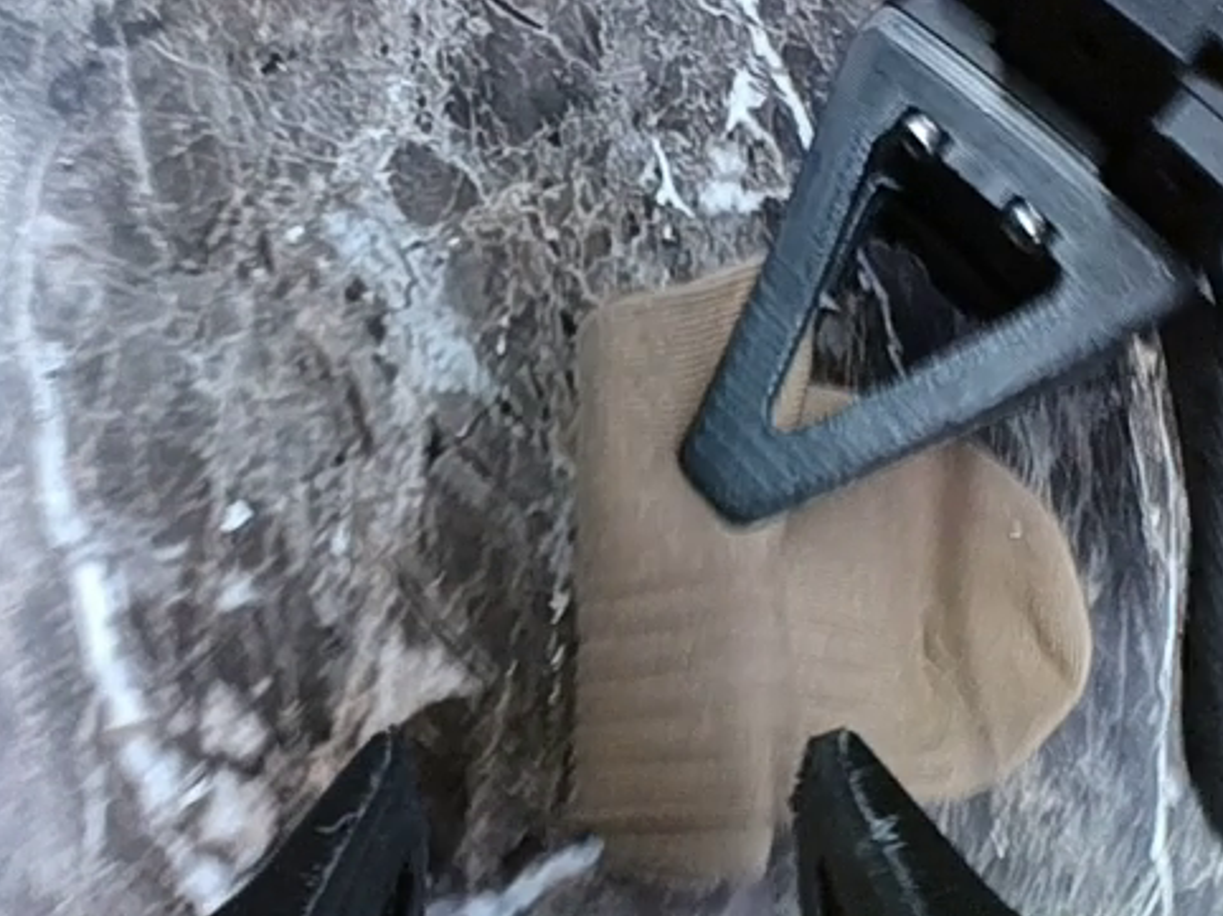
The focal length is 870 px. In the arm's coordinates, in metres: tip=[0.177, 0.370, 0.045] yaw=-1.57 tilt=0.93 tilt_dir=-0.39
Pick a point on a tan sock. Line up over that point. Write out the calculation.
Tan sock: at (907, 612)
Going straight down, the gripper lands at: (503, 752)
Offset right in the image: about 0.075 m
Offset up in the image: about 0.023 m
Image right, in the arm's axes = (cos(yaw), sin(yaw)) = (cos(-1.57), sin(-1.57)) = (0.001, -1.000)
Image up, in the arm's axes = (-sin(yaw), cos(yaw)) = (1.000, 0.001)
Move = offset right * image right + offset up * image up = 0.075 * (0.001, -1.000) + 0.023 * (1.000, 0.001) = (0.023, -0.075) m
New position = tip + move = (0.177, 0.370) + (0.023, -0.075) = (0.200, 0.295) m
Length of the move = sqrt(0.023^2 + (-0.075)^2) = 0.078 m
Lined up before moving (within 0.02 m)? 0.078 >= 0.02, so no
